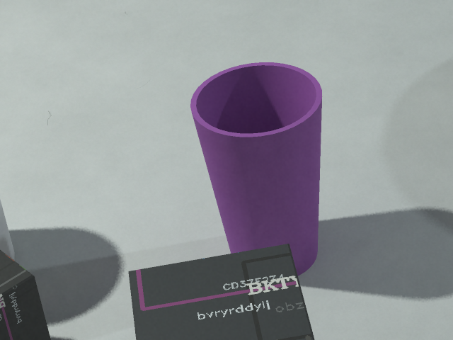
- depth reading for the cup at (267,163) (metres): 0.701
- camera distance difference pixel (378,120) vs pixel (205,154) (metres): 0.148
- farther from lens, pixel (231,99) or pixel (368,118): pixel (368,118)
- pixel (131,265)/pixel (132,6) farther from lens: pixel (132,6)
